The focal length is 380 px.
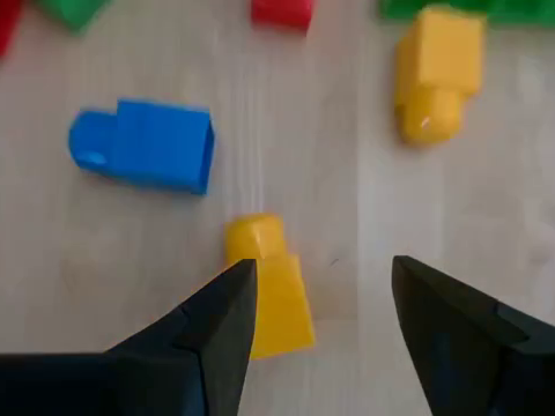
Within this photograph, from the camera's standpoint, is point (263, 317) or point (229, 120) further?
point (229, 120)

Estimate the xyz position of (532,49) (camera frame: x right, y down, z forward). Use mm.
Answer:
(146, -91, 209)

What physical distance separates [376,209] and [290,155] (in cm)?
5.1

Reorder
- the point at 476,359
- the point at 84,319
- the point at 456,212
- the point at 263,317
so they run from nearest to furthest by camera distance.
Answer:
the point at 476,359 → the point at 263,317 → the point at 84,319 → the point at 456,212

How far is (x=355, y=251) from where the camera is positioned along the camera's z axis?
182 millimetres

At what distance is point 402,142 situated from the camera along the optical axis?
19.3cm

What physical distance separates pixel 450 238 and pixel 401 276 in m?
0.108

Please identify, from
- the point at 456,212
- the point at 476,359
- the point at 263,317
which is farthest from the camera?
the point at 456,212

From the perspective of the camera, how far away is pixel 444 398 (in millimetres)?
72

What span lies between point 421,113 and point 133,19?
0.149 metres

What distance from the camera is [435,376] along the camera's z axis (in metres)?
0.076

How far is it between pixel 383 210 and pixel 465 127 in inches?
2.61

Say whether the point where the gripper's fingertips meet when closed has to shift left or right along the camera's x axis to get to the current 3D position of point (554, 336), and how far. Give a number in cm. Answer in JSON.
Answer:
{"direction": "right", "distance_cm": 3.4}

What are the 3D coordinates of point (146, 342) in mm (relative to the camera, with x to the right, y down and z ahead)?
(-21, 22, 61)

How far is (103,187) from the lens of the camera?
175 millimetres

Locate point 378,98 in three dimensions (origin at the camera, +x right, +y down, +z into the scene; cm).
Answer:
(5.3, -5.7, 19.5)

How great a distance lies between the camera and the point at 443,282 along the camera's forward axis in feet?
0.285

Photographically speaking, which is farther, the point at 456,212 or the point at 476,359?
the point at 456,212

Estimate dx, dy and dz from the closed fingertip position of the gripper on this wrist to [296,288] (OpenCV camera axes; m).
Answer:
(-0.005, 0.013, 0.038)

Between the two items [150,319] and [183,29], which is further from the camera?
[183,29]

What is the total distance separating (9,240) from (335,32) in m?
0.188

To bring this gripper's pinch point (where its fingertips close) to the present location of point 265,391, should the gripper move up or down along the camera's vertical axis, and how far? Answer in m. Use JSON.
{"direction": "down", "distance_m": 0.064}

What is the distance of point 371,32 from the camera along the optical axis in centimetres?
20.0

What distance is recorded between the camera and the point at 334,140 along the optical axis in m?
0.189

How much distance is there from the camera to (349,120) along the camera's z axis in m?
0.192

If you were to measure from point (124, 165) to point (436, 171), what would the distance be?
0.491ft

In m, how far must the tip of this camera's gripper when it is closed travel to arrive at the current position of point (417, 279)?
0.029
